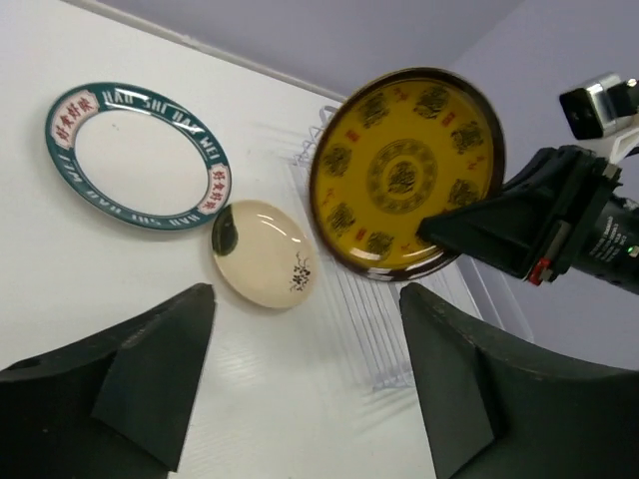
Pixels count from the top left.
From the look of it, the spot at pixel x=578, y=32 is 71.5 cm from the camera.
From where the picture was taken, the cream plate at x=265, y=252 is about 49.9 cm away.
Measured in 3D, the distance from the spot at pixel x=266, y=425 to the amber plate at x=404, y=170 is 28.6 cm.
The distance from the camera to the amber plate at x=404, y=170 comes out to 27.6 cm.
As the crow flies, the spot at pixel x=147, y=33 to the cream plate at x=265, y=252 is 36.8 cm.
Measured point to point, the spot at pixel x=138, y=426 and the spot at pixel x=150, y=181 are 39.5 cm apart.
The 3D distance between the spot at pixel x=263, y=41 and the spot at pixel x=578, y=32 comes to 58.0 cm.
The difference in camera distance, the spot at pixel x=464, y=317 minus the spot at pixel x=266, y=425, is -28.9 cm.
